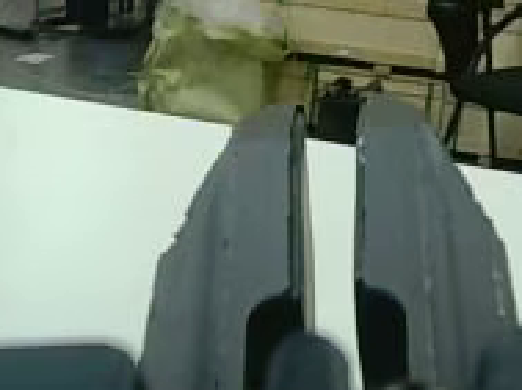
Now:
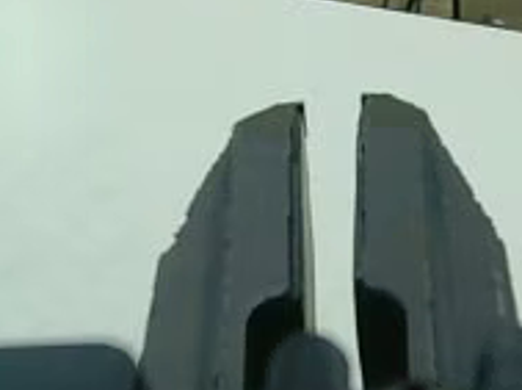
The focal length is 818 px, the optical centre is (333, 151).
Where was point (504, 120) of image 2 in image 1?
out of view
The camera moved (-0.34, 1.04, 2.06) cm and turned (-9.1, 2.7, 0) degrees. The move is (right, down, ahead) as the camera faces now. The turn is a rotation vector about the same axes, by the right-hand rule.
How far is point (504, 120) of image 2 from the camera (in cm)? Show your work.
Same point in image 1: out of view, so can't triangulate
Depth ≈ 45.5 cm
